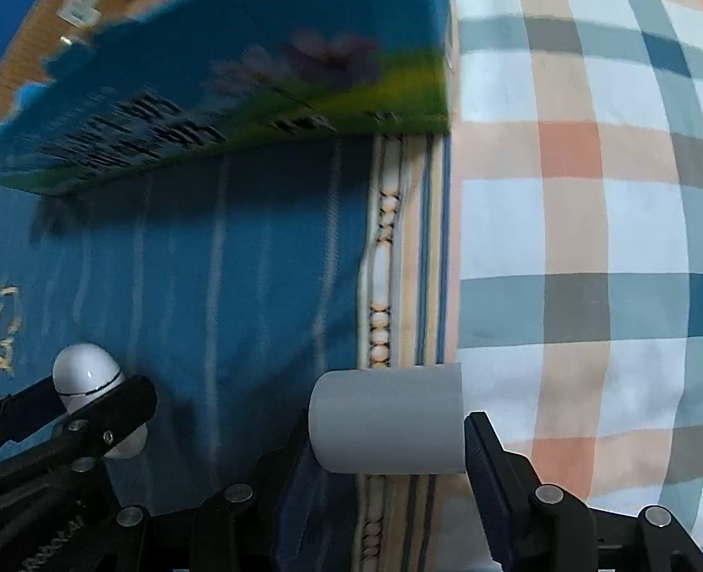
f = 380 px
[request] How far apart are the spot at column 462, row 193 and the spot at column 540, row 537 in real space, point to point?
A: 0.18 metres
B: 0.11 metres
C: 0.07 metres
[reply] B
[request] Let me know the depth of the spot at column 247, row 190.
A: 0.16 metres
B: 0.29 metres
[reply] A
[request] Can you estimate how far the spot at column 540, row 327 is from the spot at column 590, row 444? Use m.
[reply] 0.05 metres
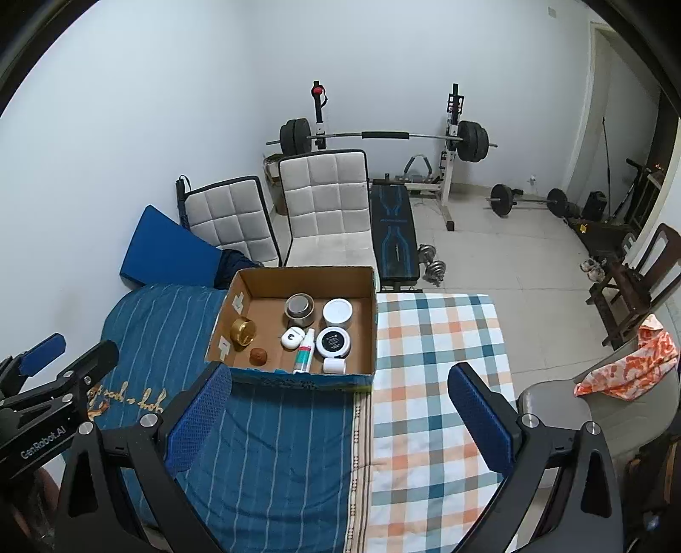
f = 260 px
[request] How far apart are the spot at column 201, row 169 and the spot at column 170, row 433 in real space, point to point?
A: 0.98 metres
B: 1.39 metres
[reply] B
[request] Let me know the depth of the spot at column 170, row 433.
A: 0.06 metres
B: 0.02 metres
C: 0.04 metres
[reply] A
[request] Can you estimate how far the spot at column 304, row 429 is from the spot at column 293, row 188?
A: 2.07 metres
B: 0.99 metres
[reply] B
